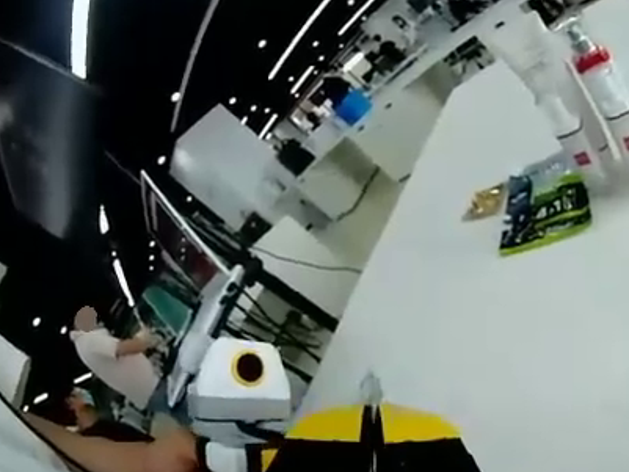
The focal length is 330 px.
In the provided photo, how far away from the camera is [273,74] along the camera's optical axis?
5.363 m

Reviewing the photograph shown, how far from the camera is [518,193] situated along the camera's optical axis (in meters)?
0.360

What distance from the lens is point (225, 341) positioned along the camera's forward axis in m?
0.233

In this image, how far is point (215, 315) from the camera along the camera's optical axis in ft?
1.665

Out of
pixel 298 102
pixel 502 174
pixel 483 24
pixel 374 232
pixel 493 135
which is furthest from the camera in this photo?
pixel 298 102

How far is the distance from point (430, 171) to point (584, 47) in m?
0.501

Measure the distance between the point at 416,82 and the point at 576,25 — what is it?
2.715 m

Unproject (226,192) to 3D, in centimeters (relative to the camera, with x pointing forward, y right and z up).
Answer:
(471.3, -129.3, 64.5)

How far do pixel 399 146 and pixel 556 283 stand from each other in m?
2.783

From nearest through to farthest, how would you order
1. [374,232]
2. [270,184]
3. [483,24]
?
[483,24] → [374,232] → [270,184]

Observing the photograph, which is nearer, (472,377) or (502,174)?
(472,377)

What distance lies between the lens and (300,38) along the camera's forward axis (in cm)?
497.3

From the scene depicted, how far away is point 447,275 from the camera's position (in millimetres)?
386

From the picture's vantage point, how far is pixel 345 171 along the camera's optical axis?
12.507 feet

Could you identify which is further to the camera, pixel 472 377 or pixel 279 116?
pixel 279 116

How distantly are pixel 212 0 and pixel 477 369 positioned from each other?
3.553 metres

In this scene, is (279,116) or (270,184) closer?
(270,184)

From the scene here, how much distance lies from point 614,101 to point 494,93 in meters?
0.580

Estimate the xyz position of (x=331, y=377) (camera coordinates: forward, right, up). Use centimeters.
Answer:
(44.8, 2.0, -20.3)

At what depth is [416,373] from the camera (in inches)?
12.33

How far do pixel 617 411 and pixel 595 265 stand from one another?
0.133m

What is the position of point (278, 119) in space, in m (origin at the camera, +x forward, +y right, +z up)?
(5.641, -0.689, 2.056)

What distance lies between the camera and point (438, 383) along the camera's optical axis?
278mm
